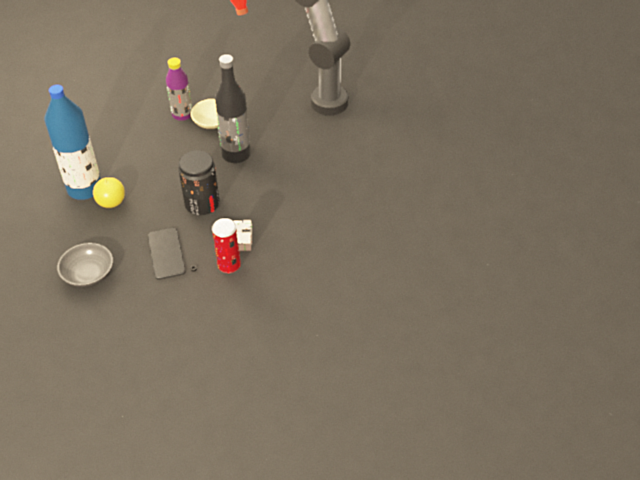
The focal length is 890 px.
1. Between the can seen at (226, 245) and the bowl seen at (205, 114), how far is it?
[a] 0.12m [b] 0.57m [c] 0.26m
b
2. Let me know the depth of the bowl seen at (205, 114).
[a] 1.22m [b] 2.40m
b
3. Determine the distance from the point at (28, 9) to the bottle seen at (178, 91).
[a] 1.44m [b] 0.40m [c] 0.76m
c
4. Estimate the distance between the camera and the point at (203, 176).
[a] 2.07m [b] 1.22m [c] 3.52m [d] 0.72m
a
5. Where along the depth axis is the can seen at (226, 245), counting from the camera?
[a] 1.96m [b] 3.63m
a
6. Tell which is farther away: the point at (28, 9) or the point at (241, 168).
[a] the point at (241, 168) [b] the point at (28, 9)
b
